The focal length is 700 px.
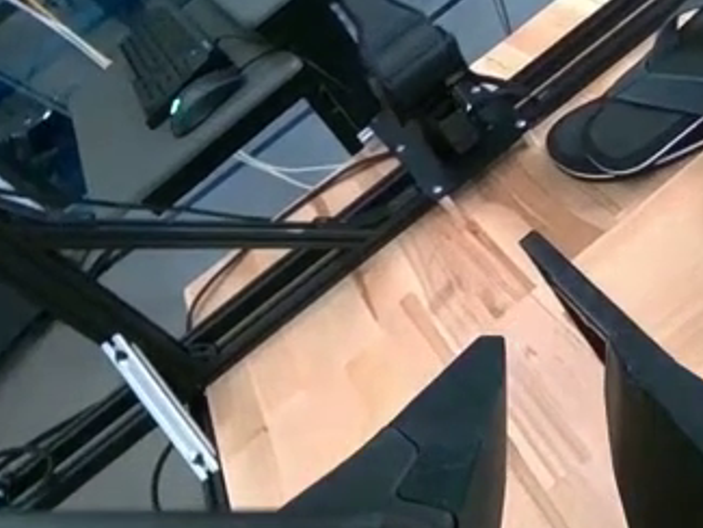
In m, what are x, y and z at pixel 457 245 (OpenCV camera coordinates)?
(0.103, -0.018, 0.670)

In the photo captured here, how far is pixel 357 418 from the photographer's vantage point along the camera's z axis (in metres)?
0.608

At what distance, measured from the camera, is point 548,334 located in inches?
21.24

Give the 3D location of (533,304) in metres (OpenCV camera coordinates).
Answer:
(0.150, 0.033, 0.568)

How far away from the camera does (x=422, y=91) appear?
64.0 centimetres

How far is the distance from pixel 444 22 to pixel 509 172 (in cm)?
247.1

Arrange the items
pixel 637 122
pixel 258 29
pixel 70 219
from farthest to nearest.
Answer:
pixel 258 29 → pixel 70 219 → pixel 637 122

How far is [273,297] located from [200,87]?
17.07 inches

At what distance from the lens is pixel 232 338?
0.767 m

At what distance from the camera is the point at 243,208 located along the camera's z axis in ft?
8.715

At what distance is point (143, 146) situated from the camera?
1.129 meters

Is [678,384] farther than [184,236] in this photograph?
No

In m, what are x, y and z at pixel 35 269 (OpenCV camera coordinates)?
(-0.256, 0.004, 0.648)

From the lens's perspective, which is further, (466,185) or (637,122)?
(466,185)

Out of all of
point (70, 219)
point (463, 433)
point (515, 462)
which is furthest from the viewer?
point (70, 219)

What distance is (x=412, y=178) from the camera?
29.62 inches

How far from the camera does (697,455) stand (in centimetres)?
6.4

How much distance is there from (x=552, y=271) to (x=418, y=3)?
313.4 centimetres

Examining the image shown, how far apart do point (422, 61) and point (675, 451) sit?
1.928 ft

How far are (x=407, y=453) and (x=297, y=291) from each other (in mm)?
685

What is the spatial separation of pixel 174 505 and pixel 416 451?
2.183 feet

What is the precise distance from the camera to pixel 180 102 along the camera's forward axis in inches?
41.81

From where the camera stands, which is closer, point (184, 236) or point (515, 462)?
point (515, 462)
